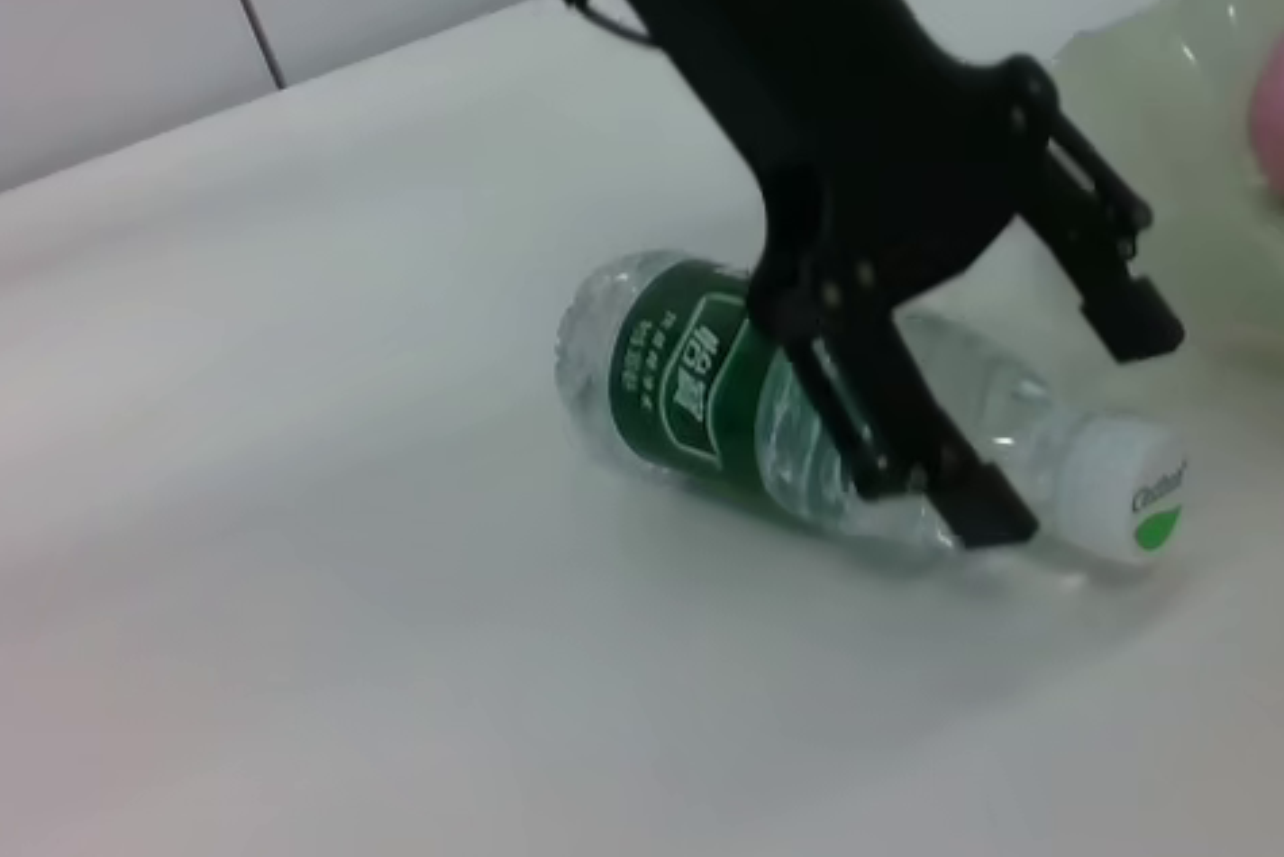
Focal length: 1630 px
**Which way across the photo must the bottle be dragged so that it reaches the white cap located at column 1125, row 471? Answer right or left.**
right

**With the gripper camera view in mind, would the white cap located at column 1125, row 471 be narrower than 0.01m?**
no

